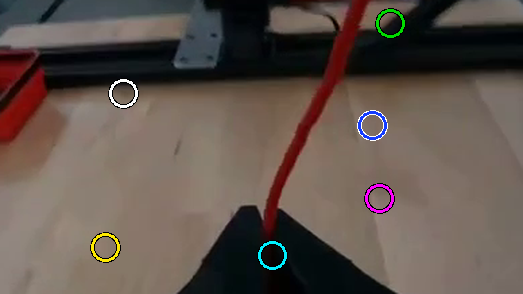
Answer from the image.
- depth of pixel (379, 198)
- Approximately 35.7 centimetres.
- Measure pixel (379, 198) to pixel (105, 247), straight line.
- About 22.0 centimetres apart.
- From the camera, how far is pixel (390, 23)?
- The camera is 46.9 centimetres from pixel (390, 23).
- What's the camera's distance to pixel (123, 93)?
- It's 49.4 centimetres away.
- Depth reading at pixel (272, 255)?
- Looks like 8.2 centimetres.
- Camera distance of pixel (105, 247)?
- Roughly 33.2 centimetres.
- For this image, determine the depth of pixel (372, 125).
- About 42.6 centimetres.
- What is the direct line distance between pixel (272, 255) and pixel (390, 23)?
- Around 43.5 centimetres, point to point.
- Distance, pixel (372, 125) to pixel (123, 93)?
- Estimated: 27.7 centimetres.
